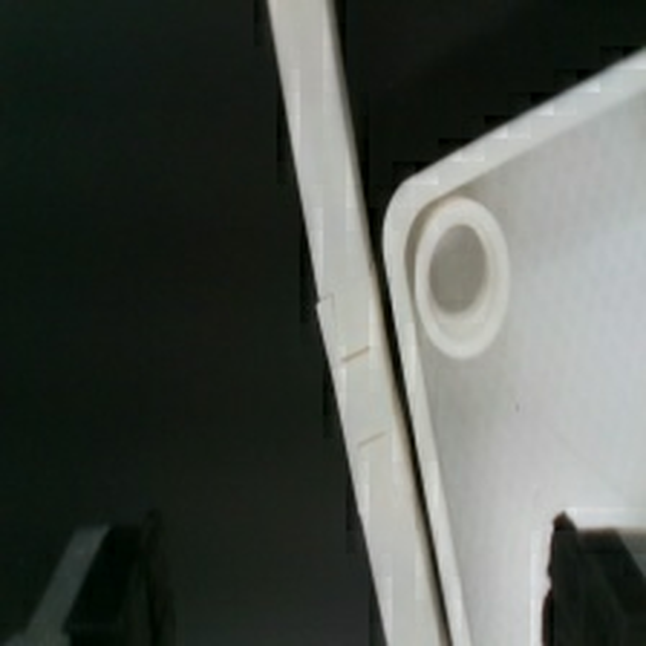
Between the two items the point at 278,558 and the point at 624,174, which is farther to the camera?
the point at 278,558

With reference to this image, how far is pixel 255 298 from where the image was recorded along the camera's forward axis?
20.8cm

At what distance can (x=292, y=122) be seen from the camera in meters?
0.173

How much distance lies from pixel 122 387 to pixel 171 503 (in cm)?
4.0

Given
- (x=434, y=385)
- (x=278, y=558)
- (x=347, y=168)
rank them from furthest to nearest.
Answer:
(x=278, y=558)
(x=434, y=385)
(x=347, y=168)

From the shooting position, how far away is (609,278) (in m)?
0.182

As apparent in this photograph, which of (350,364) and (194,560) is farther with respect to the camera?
(194,560)

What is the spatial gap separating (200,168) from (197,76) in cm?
2.2

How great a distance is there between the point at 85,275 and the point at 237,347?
7.7 centimetres

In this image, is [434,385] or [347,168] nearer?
[347,168]

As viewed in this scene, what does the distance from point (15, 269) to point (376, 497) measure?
0.611 feet

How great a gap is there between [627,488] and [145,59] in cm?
23.2

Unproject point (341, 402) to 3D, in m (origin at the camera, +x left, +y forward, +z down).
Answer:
(-0.006, 0.181, 0.019)

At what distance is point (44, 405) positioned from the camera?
9.08 inches

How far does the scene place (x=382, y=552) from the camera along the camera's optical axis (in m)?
0.185

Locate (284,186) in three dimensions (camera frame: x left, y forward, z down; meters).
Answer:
(0.019, 0.200, -0.033)

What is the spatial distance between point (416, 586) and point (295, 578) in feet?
0.209

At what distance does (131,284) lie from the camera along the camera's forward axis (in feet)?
0.711

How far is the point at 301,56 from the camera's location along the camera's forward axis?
0.557ft

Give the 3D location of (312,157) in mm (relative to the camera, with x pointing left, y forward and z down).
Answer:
(6, 173, -34)

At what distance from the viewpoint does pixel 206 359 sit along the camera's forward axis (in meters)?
0.215

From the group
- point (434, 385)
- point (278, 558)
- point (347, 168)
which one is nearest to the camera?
point (347, 168)

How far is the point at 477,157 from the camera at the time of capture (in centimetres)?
16.1
